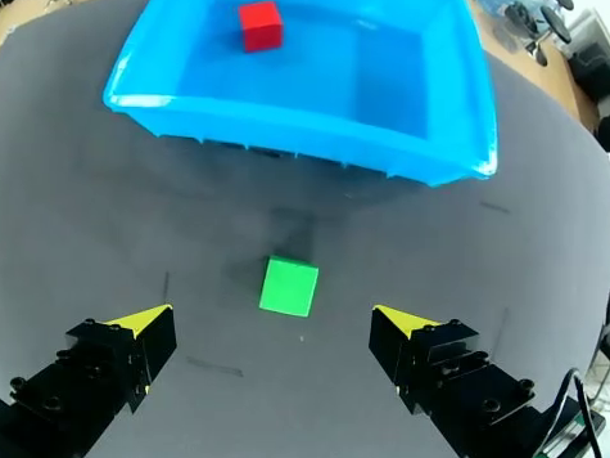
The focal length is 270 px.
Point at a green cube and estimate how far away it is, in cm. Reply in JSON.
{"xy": [289, 287], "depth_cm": 15.3}
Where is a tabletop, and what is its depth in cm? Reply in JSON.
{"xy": [53, 212], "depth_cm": 18.1}
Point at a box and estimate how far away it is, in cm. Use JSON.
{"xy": [270, 121], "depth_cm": 11.9}
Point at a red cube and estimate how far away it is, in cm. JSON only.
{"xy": [260, 25], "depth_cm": 16.2}
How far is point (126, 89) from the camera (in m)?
0.13
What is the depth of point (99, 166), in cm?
18.8
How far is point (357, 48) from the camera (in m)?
0.19
